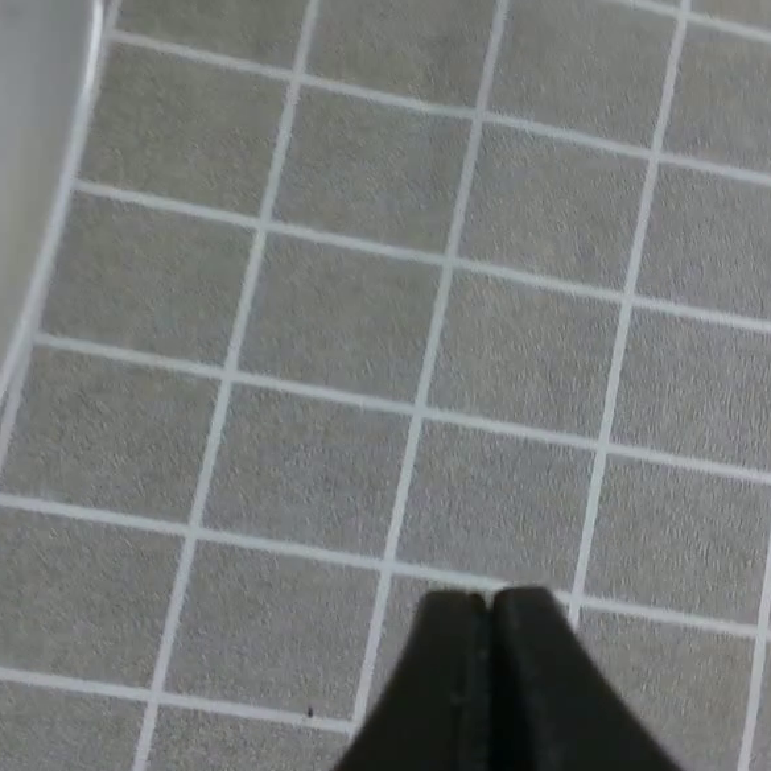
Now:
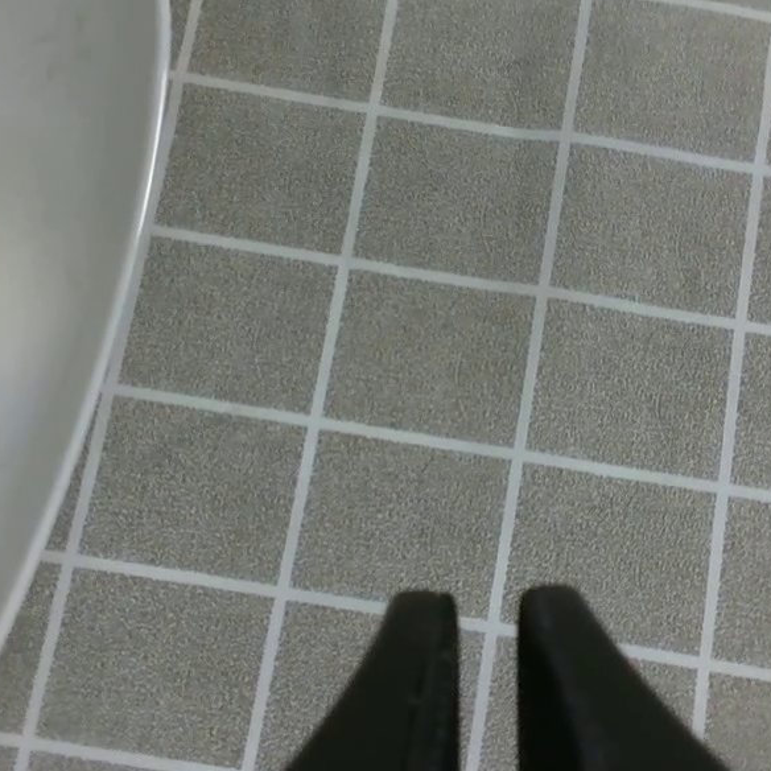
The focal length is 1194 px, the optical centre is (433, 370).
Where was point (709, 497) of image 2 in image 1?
[590, 453]
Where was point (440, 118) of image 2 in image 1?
[358, 87]
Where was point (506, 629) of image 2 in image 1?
[403, 568]
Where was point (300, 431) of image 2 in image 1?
[214, 382]
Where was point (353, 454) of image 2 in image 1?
[264, 406]
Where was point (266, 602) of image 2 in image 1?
[177, 540]
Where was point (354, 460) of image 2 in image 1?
[265, 411]
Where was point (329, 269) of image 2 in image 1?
[247, 231]
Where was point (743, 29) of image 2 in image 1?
[650, 22]
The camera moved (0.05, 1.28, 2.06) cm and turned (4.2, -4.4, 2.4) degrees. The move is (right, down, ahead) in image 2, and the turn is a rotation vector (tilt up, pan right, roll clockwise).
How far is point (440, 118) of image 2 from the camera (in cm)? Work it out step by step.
In image 1: (358, 87)
Lens distortion: small
With the camera's turn undone = (358, 87) rotated by (-4.2, 4.4, -2.4) degrees = (440, 180)
Shift in y = 180 - 118 = 62 px
Pixels from centre = 180 - 370 = -190 px
Depth = (focal length * move down - pixels from centre * move ahead) / shift = (1194 * 1.28 - (-190) * 2.06) / 62 = (1528.32 - (-391.4)) / 62 = 1919.72 / 62 = 31.0 cm
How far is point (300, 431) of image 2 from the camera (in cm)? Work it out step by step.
In image 1: (214, 382)
Lens distortion: small
With the camera's turn undone = (214, 382) rotated by (-4.2, 4.4, -2.4) degrees = (310, 476)
Shift in y = 476 - 431 = 45 px
Pixels from centre = 476 - 370 = 106 px
Depth = (focal length * move down - pixels from centre * move ahead) / shift = (1194 * 1.28 - 106 * 2.06) / 45 = (1528.32 - 218.36) / 45 = 1309.96 / 45 = 29.1 cm
